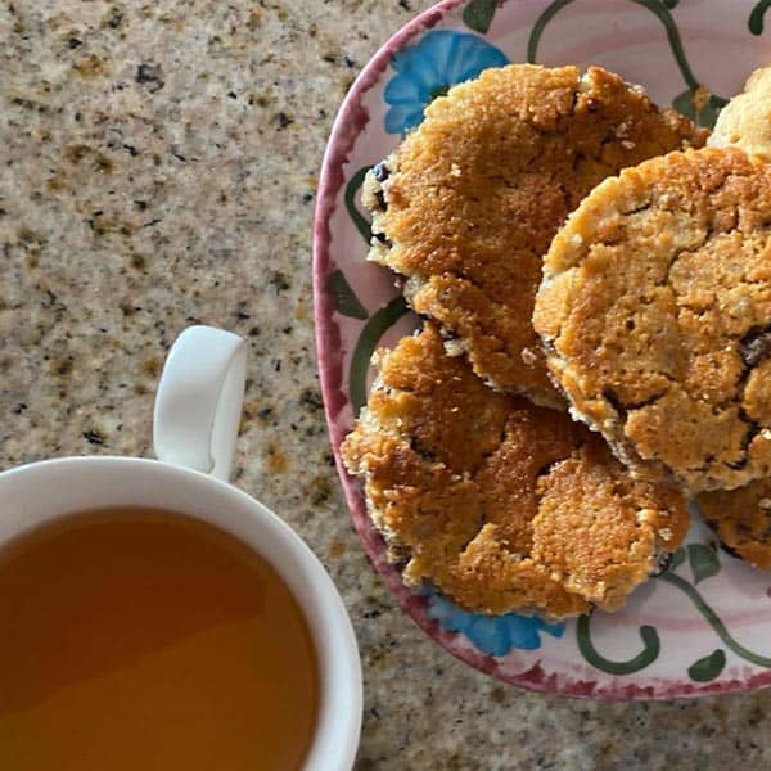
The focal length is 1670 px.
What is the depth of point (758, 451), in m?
0.395
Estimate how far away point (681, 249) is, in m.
0.396
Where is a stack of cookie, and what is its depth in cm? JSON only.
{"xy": [672, 334], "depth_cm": 39.3}
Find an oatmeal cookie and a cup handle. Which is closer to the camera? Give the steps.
Oatmeal cookie: at (709, 315), depth: about 39.3 cm
Cup handle: at (201, 401), depth: about 35.0 cm
Comparison: 35.0 < 39.3
Closer to the camera: cup handle
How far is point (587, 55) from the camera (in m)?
0.426
